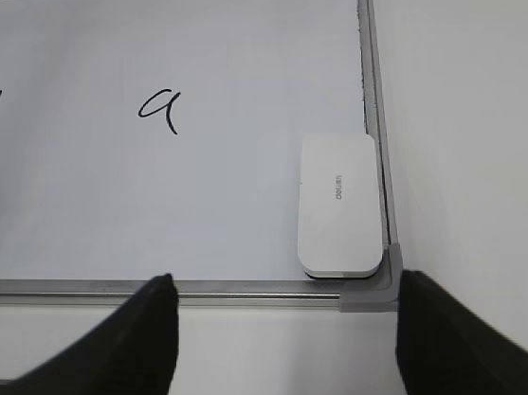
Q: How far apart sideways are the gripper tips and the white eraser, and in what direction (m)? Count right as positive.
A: +0.045
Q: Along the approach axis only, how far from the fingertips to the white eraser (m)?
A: 0.208
